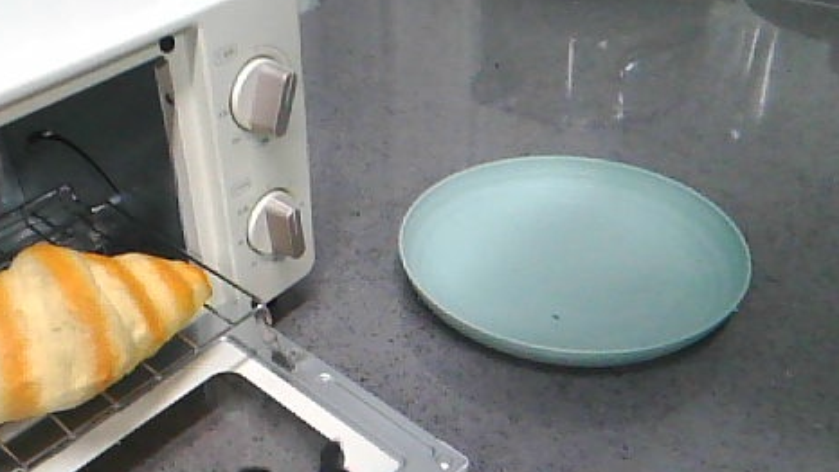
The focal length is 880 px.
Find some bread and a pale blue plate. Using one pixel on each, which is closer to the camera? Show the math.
Bread: at (65, 321), depth ≈ 36.0 cm
Pale blue plate: at (562, 262), depth ≈ 54.7 cm
Comparison: 36.0 < 54.7
Answer: bread
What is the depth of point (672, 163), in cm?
63.8
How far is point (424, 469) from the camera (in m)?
0.391
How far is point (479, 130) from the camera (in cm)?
69.8
